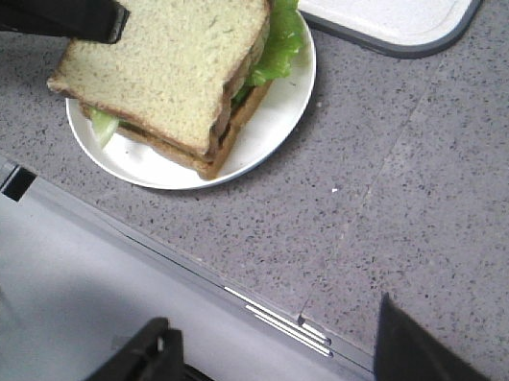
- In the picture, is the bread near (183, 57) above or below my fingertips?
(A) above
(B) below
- A
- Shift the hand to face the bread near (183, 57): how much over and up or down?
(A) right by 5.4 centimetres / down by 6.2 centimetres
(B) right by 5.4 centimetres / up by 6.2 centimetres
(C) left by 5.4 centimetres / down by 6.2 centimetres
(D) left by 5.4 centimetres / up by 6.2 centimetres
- D
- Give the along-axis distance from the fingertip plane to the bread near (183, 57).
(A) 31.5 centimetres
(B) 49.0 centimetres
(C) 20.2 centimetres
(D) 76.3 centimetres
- C
